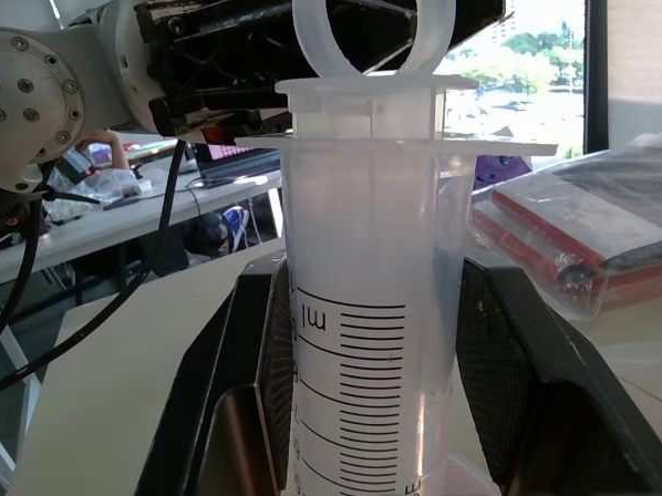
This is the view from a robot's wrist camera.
Q: closest to cam between the point at (639, 173) and the point at (330, 267)?
A: The point at (330, 267)
Q: Find the distance between the syringe located at (369, 347) and the camera.
A: 0.080 meters
Q: Not the pixel distance, the real one: how far is the point at (494, 329) from the syringe located at (369, 347)?
A: 0.022 meters
Q: The point at (639, 173) to the point at (386, 31), how far?
A: 0.442 meters
Q: How far is the point at (275, 270) from where the picture was taken?
A: 0.084 meters
Q: depth of the point at (386, 31)
A: 0.083 meters
